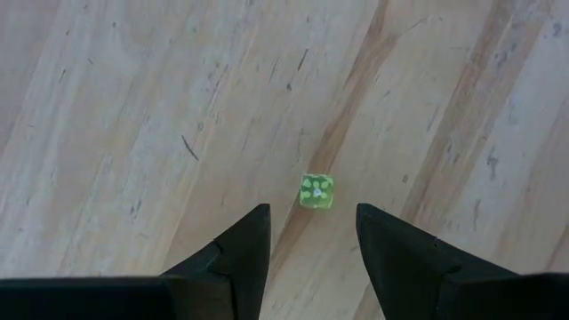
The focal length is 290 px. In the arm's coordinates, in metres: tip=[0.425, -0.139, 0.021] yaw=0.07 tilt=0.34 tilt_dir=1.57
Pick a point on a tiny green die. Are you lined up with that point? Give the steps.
Tiny green die: at (316, 192)
Going straight down, the gripper lands at: (308, 204)
Offset right in the image: about 0.003 m
Offset up in the image: about 0.006 m
Image right, in the arm's axes = (cos(yaw), sin(yaw)) = (cos(0.07), sin(0.07)) = (0.998, 0.070)
Image up, in the arm's axes = (-sin(yaw), cos(yaw)) = (-0.070, 0.998)
Move = offset right * image right + offset up * image up = 0.003 * (0.998, 0.070) + 0.006 * (-0.070, 0.998) = (0.003, 0.006) m
New position = tip + move = (0.425, -0.139) + (0.003, 0.006) = (0.428, -0.133) m
Distance to move = sqrt(0.003^2 + 0.006^2) = 0.007 m
Lined up (within 0.02 m)? 0.007 < 0.02, so yes
